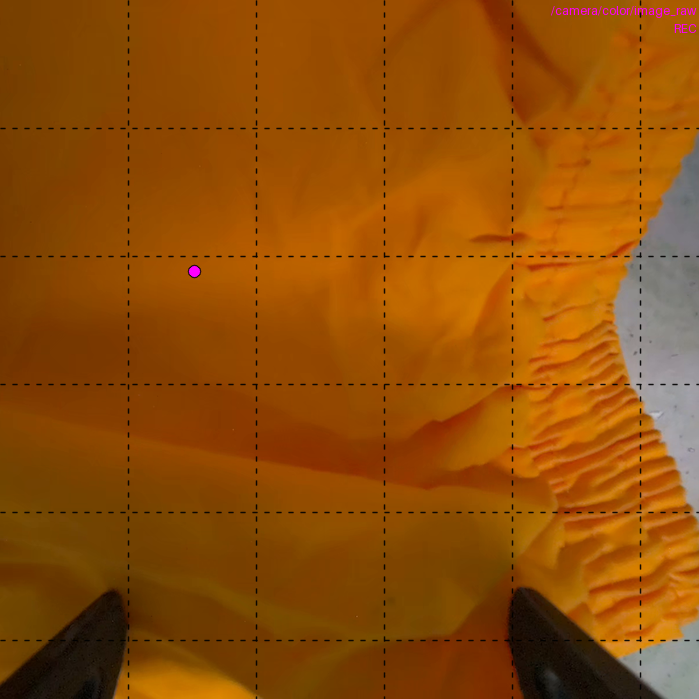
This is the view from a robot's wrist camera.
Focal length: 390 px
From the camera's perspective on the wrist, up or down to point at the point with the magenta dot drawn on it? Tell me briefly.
Up, in the camera frame.

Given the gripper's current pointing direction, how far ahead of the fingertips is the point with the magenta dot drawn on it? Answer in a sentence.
I'd say 3.5 cm.

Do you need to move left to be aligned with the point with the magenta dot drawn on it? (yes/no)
Yes.

